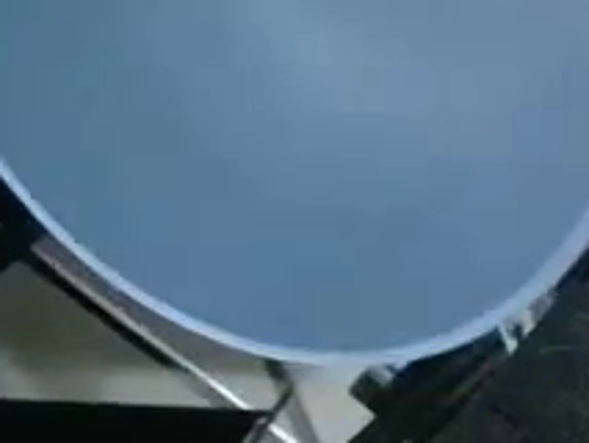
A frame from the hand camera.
| point (576, 416) depth value | 0.07 meters |
| point (153, 389) distance to camera | 2.13 meters |
| point (29, 433) z-depth | 2.06 meters |
| point (89, 411) z distance from camera | 2.09 meters |
| point (266, 375) range from camera | 2.00 meters |
